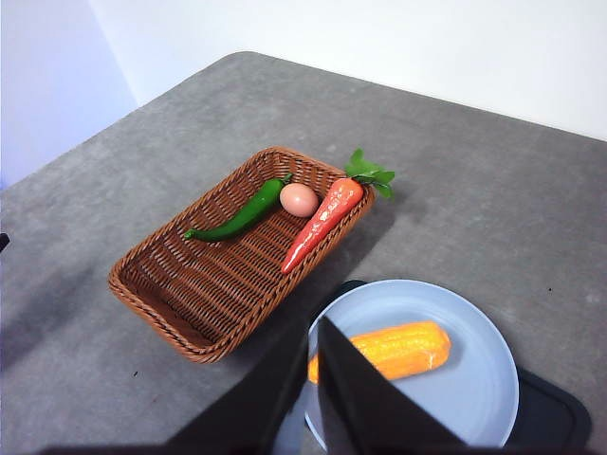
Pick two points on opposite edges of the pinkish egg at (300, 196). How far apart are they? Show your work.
True size ≈ 4.2 cm
Edges: (291, 214), (306, 185)
Apparent size = √((306 − 291)² + (214 − 185)²) = 33 px
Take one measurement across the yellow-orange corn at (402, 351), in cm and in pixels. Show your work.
True size ≈ 4.4 cm
Edges: (396, 326), (408, 375)
Apparent size = √((408 − 396)² + (375 − 326)²) = 50 px
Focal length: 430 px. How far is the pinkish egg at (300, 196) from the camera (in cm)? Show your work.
Depth = focal length × true size / apparent size = 430 × 4.2 / 33 = 54.7 cm
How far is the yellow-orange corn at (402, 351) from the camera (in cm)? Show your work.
Depth = focal length × true size / apparent size = 430 × 4.4 / 50 = 37.8 cm
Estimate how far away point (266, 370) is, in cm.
8.7
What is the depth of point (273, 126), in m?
0.763
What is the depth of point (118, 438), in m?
0.421
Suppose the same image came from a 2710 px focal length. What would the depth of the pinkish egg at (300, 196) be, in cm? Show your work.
Depth = focal length × true size / apparent size = 2710 × 4.2 / 33 = 344.9 cm
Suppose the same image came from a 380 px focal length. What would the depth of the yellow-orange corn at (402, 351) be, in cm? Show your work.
Depth = focal length × true size / apparent size = 380 × 4.4 / 50 = 33.4 cm
